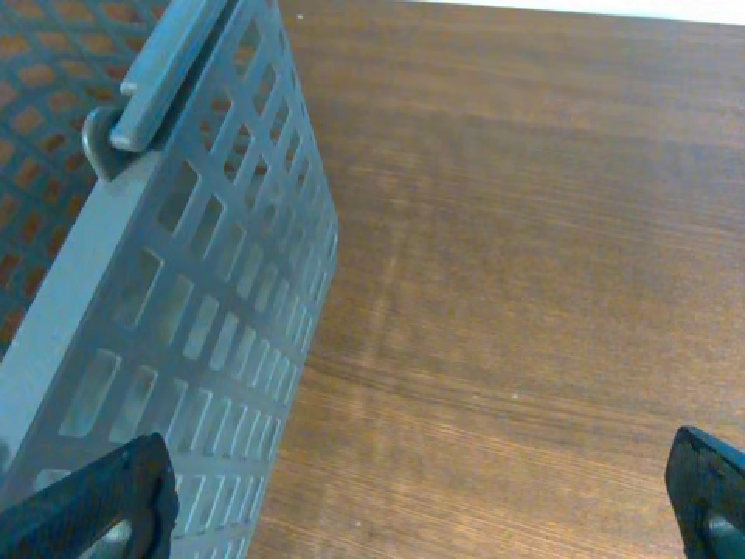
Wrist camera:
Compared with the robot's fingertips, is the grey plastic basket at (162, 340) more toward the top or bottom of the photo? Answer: The grey plastic basket at (162, 340) is nearer the top of the photo than the robot's fingertips.
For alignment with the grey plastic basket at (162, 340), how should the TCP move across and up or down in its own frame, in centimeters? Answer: Go 9.7 centimeters left and 3.0 centimeters down.
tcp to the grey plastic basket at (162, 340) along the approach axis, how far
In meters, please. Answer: 0.086 meters along the approach axis.
